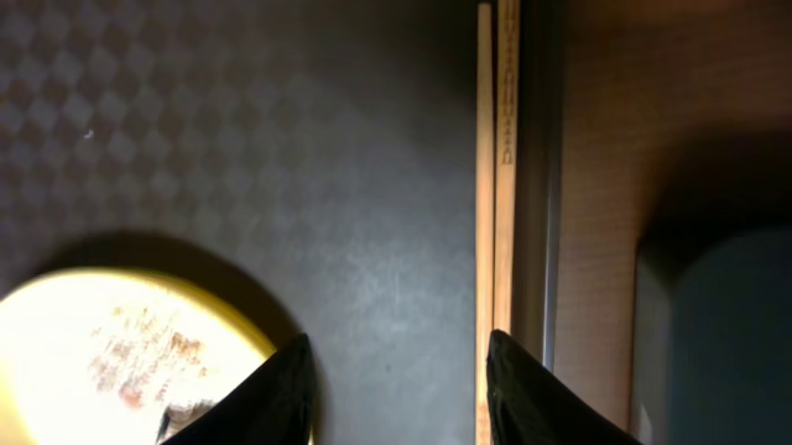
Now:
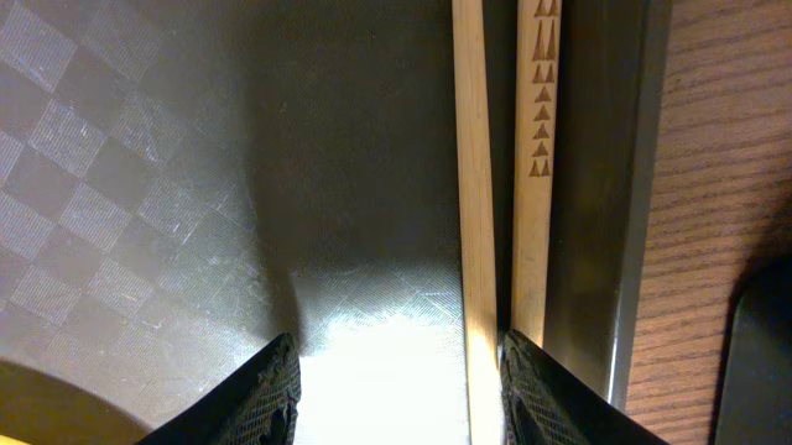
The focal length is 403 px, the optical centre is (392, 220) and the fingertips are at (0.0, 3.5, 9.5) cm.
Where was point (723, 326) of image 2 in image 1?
[632, 270]
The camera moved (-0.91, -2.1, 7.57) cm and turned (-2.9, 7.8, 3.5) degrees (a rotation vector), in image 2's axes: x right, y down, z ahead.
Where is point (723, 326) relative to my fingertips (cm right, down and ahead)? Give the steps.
In image 1: (632, 270)
Lens distortion: small
Corrected for the turn = (632, 270) rotated by (2.9, -7.8, -3.5) degrees = (564, 235)
Parallax in x = 564 - 723 = -159 px
Pixels from centre = 564 - 392 = 172 px
Depth = (focal length * move right - pixels from centre * move ahead) / parallax = (403 * (-0.91) - 172 * 7.57) / (-159) = (-366.73 - 1302.04) / (-159) = -1668.77 / (-159) = 10.5 cm
Right of the camera = (x - centre x) * depth / focal length = (723 - 392) * 10.5 / 403 = 8.6 cm
Down from the camera = (y - centre y) * depth / focal length = (326 - 220) * 10.5 / 403 = 2.8 cm
Offset = (right, down, depth) - fingertips = (8.6, 2.8, 10.5) - (0.0, 3.5, 9.5) = (8.6, -0.7, 1.0) cm
Would closing now pinch that exact spot? no
